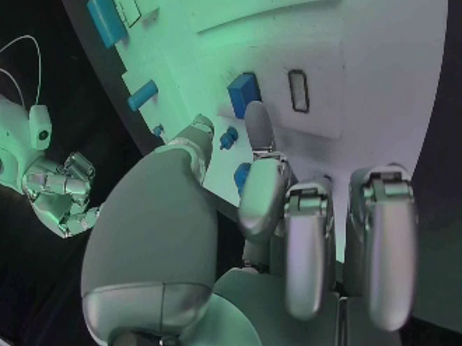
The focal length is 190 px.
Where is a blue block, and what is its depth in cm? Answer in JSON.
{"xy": [242, 90], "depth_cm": 11.9}
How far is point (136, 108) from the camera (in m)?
0.203
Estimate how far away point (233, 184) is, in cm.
27.6
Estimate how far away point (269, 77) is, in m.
0.118
